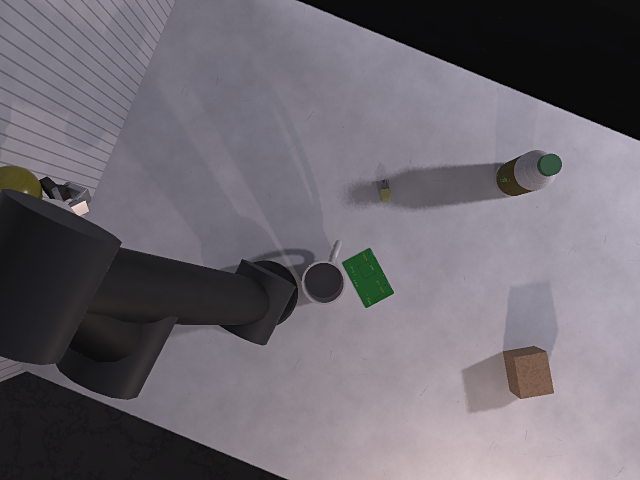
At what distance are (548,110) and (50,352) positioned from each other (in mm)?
900

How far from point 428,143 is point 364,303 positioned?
286 millimetres

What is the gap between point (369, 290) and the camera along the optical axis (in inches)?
41.45

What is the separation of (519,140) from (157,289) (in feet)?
2.408

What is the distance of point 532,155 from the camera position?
0.915m

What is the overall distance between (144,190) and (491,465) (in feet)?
2.400

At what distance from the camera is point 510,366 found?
1.019m

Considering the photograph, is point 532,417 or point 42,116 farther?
point 532,417

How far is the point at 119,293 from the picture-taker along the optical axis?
47.5 cm

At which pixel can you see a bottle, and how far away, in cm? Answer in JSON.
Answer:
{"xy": [527, 173], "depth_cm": 91.3}

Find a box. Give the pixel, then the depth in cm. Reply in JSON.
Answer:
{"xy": [528, 372], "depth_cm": 99.2}

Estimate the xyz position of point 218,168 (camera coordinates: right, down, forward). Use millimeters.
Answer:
(-169, -119, 1057)

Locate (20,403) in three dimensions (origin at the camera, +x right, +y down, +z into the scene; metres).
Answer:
(-0.908, 0.496, 1.930)

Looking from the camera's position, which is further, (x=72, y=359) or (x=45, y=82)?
(x=45, y=82)

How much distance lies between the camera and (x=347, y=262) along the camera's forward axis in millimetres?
1054

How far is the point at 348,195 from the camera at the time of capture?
1.056m

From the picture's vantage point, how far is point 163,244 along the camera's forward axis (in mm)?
1055

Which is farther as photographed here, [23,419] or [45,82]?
[23,419]

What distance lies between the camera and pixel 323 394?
1.050 meters
